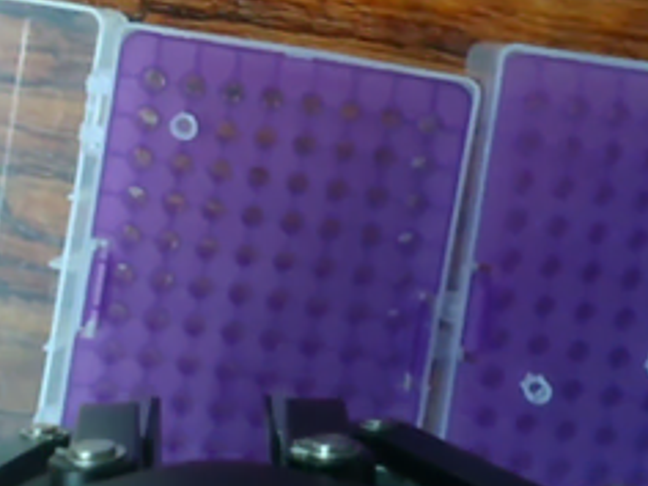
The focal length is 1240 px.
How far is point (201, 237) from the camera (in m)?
0.278
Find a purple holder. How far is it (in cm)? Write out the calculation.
Pixel: (286, 152)
Edges: (95, 231), (439, 289)
Apparent size = sqrt((439 - 95)^2 + (289 - 231)^2) = 349 px
Actual size: about 7.8 cm
Distance = focal length * actual size / apparent size = 1240 * 7.8 / 349 = 27.7 cm
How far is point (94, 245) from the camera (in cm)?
27.8
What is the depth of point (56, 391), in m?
0.284
